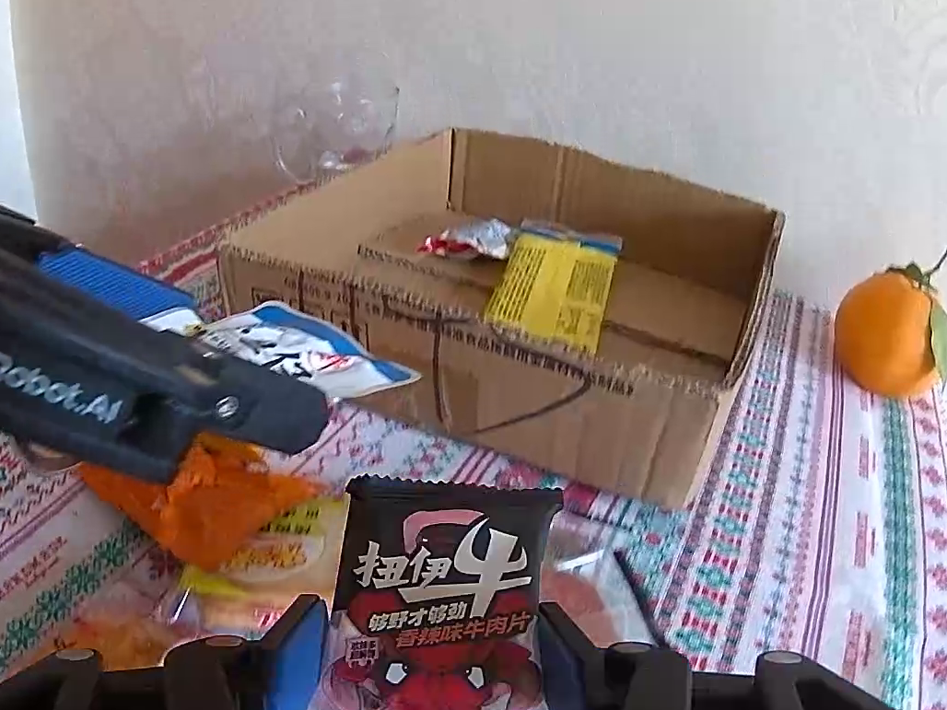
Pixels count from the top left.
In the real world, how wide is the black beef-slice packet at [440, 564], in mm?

43

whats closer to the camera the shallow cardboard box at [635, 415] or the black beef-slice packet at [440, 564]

black beef-slice packet

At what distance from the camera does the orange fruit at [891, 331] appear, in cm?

35.0

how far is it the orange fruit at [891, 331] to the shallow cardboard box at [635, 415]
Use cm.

23.6

